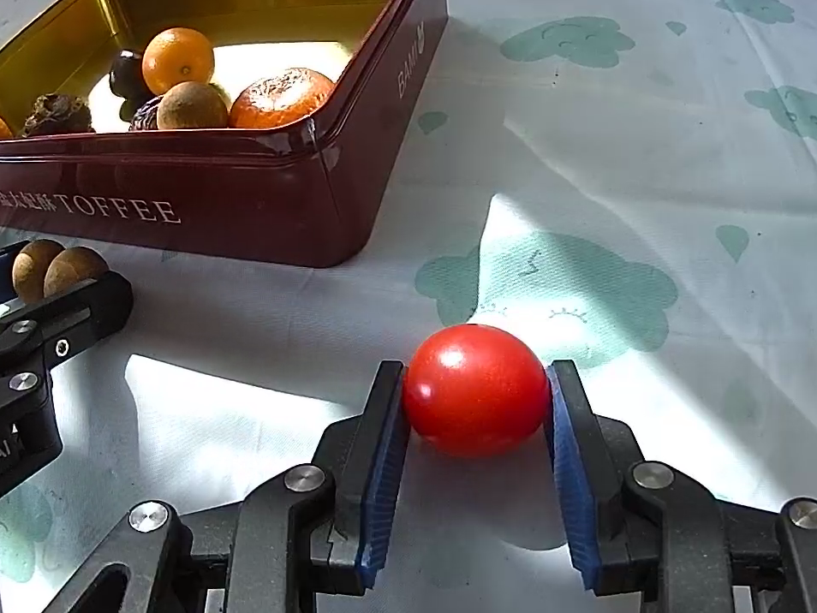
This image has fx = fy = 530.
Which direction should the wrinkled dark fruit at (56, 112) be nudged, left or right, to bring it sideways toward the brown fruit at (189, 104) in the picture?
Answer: right
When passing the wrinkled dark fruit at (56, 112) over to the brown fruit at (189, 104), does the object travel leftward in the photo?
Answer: no
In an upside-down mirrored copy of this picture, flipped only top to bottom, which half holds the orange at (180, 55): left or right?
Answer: left
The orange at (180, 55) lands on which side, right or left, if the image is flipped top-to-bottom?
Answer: left
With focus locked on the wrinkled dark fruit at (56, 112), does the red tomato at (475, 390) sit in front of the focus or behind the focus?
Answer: in front of the focus
